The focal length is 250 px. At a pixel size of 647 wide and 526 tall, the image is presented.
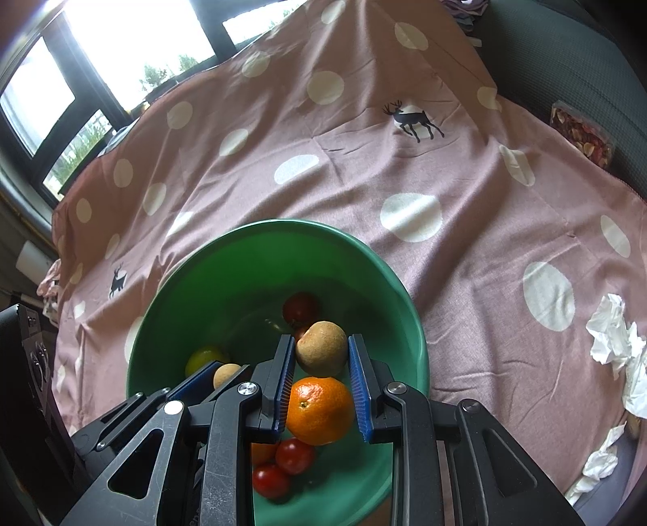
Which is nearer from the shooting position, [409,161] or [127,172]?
[409,161]

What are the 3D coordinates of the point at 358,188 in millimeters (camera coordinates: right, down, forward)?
(40, -98, 261)

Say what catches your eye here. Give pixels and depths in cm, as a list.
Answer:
- pink cloth [445,170]: 25.8 cm
- slightly larger tan fruit [322,355]: 10.8 cm
- green bowl [283,223]: 16.0 cm

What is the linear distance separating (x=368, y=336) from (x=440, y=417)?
0.330 feet

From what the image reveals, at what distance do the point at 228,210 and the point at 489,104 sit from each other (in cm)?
46.3

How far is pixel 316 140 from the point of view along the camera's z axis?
1.154 feet

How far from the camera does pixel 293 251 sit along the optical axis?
0.178 metres

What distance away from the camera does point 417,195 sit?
0.798 feet

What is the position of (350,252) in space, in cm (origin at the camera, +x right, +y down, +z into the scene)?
(1.6, -1.5, 14.3)

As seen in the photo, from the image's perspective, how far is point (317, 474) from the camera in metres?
0.134

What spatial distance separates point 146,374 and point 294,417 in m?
0.127

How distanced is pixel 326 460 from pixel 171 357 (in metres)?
0.149

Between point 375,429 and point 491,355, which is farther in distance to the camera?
point 491,355

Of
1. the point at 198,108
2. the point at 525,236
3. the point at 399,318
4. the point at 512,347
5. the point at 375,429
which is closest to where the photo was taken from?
the point at 375,429

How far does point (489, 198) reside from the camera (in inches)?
8.28

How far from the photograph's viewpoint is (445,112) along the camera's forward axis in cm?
29.1

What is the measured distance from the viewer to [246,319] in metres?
0.212

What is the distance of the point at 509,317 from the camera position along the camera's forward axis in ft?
0.515
